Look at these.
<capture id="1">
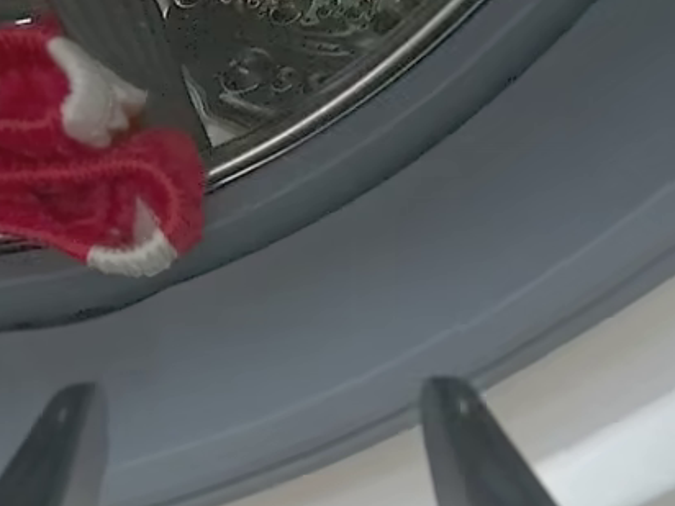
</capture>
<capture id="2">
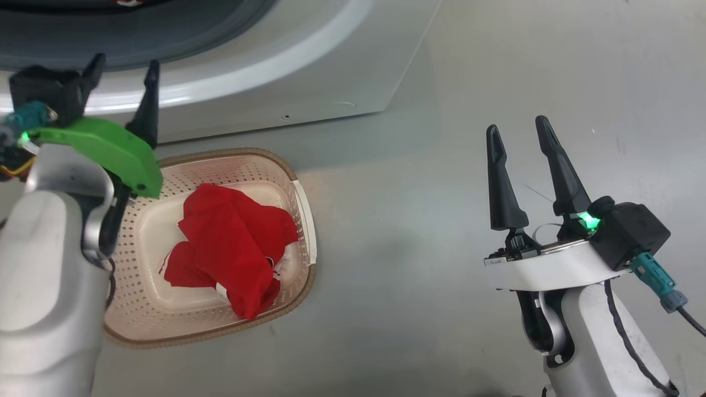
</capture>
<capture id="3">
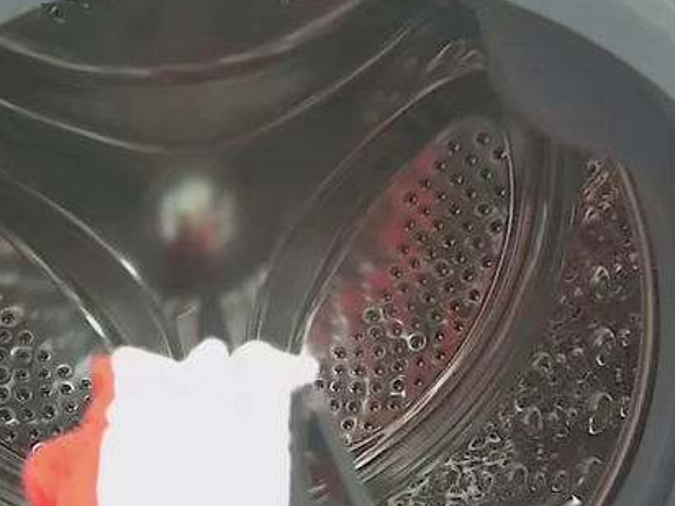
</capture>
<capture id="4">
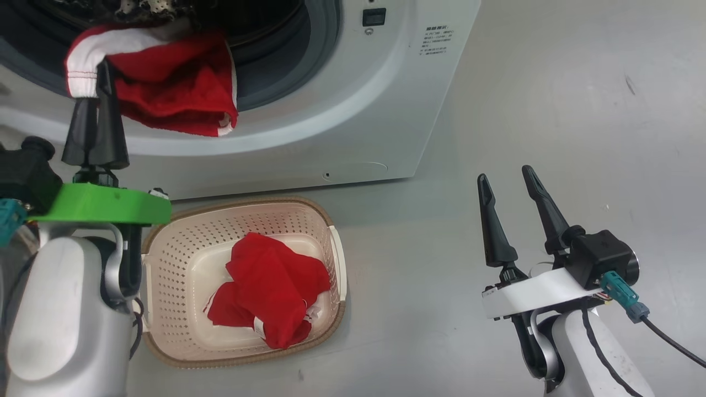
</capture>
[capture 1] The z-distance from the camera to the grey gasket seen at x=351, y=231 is 16 cm.
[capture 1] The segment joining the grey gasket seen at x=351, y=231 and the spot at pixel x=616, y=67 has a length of 6 cm.
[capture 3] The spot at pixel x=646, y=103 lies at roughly 16 cm from the camera.
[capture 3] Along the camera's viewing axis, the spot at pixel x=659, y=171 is 18 cm out.
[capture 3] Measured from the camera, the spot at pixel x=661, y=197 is 18 cm away.
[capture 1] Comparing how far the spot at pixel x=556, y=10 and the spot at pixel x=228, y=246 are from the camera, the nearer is the spot at pixel x=556, y=10.
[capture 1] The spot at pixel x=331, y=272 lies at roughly 16 cm from the camera.
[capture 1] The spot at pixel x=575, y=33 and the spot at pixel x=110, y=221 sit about 10 cm from each other.
